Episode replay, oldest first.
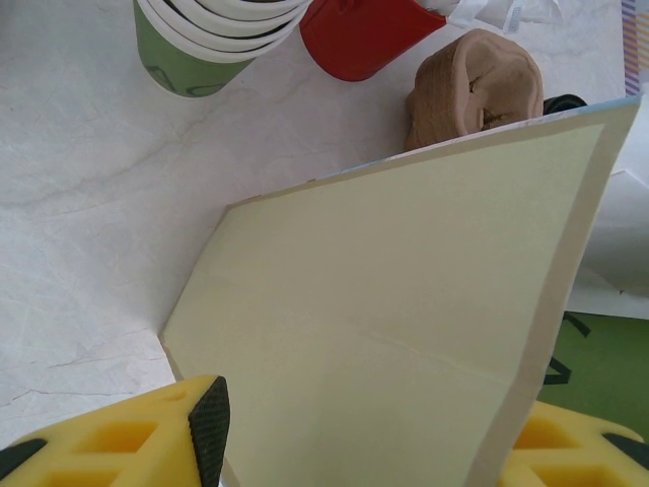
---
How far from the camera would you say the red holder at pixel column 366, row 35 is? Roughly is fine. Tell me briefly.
0.29 metres, roughly.
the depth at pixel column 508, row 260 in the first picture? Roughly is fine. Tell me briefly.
About 0.07 metres from the camera.
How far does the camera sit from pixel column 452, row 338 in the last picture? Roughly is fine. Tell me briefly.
0.07 metres from the camera.
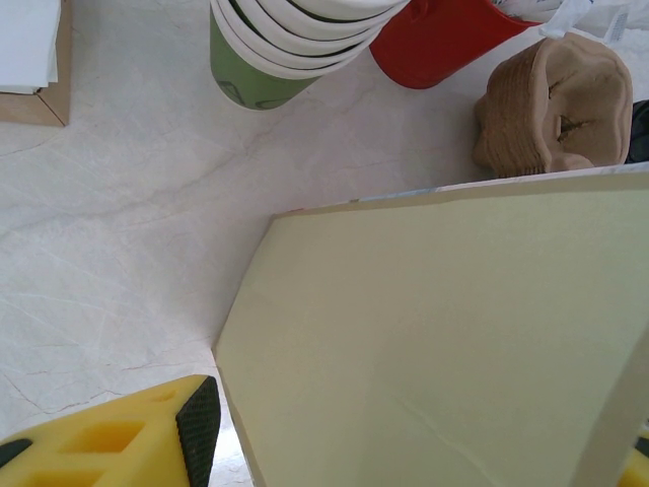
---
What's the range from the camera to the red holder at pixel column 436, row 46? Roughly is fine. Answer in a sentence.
It's 0.28 metres away.
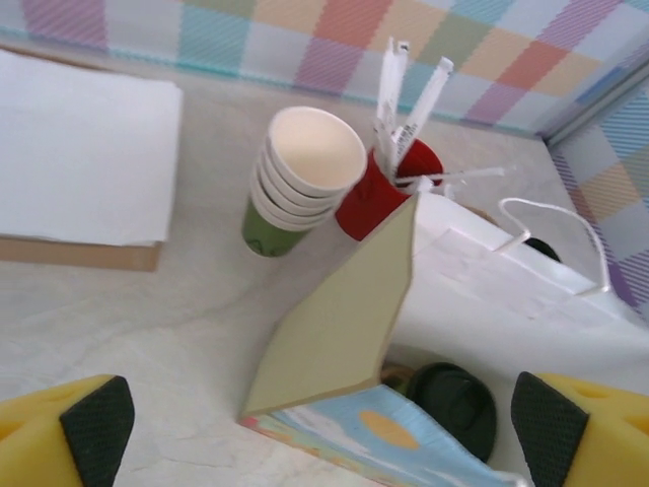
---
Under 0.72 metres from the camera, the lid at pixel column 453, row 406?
Yes.
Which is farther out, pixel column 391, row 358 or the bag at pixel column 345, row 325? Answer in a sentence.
Pixel column 391, row 358 is the farther one.
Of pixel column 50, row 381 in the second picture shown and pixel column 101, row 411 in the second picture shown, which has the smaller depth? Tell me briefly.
Pixel column 101, row 411 in the second picture shown.
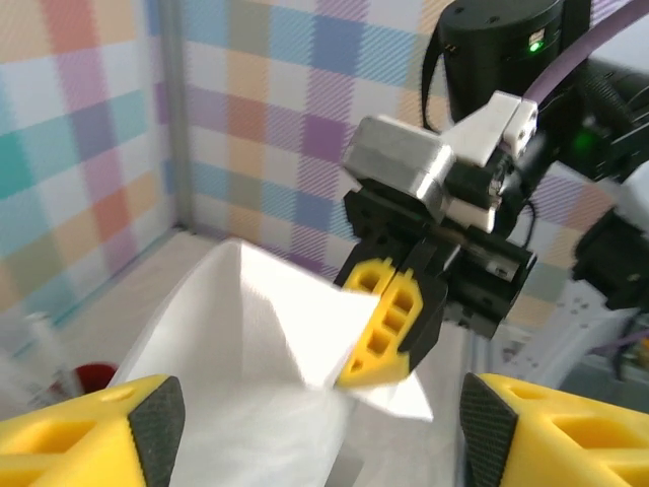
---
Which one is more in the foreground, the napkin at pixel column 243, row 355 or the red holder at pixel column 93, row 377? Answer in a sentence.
Pretty sure it's the napkin.
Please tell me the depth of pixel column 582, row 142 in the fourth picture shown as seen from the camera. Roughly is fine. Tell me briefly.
0.24 metres, roughly.
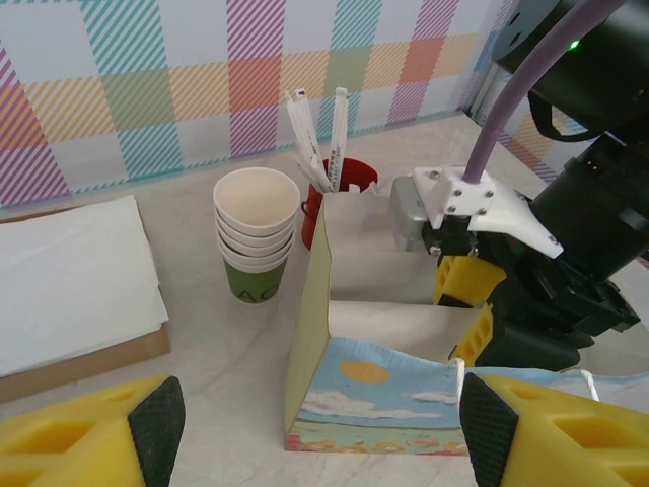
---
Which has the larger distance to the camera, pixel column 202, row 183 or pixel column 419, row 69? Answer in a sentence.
Pixel column 419, row 69 sits farther back.
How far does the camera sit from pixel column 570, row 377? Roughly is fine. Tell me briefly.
About 0.21 metres.
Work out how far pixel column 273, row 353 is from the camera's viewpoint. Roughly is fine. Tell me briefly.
Looks like 0.48 metres.
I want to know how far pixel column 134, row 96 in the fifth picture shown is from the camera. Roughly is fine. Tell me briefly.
About 0.56 metres from the camera.
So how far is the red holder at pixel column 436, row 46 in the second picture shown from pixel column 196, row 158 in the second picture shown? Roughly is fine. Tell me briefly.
Roughly 0.19 metres in a straight line.
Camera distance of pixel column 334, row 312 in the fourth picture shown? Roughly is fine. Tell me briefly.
Depth: 0.16 metres.
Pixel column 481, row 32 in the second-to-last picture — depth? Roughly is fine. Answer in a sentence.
It's roughly 0.18 metres from the lens.
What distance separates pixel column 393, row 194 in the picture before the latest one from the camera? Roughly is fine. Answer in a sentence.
The camera is 0.17 metres from pixel column 393, row 194 in the picture before the latest one.
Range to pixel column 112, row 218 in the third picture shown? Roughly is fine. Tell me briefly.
Maybe 0.36 metres.
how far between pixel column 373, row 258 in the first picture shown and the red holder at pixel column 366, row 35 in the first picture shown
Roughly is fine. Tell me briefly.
approx 0.24 metres
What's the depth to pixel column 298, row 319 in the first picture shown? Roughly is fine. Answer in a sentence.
Pixel column 298, row 319 in the first picture shown sits about 0.13 metres away.
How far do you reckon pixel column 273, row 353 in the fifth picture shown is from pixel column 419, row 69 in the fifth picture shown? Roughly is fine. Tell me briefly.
Roughly 0.63 metres.
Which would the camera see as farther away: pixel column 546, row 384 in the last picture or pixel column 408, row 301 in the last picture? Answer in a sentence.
Pixel column 408, row 301 in the last picture is further away.
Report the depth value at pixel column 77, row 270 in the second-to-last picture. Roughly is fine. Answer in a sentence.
It's roughly 0.75 metres from the lens.
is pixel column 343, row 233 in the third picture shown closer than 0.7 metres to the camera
Yes.
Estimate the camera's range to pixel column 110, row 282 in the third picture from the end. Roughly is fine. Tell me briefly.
About 0.39 metres from the camera.
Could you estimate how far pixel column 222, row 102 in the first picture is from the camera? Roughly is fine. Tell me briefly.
0.30 metres.
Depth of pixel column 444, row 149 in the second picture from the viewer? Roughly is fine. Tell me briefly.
Roughly 0.36 metres from the viewpoint.
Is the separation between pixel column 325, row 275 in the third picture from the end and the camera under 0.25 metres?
No.
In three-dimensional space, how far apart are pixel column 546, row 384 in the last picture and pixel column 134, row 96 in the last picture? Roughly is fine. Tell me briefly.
roughly 0.59 metres
